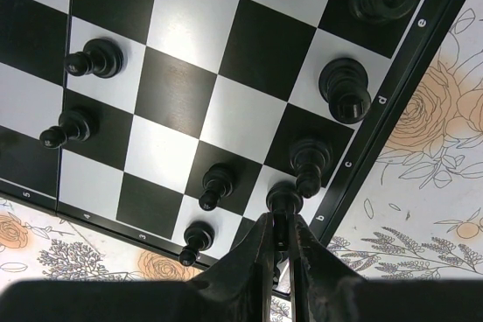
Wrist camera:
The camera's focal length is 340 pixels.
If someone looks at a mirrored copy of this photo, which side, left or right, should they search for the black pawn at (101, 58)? right
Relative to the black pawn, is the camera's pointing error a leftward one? no
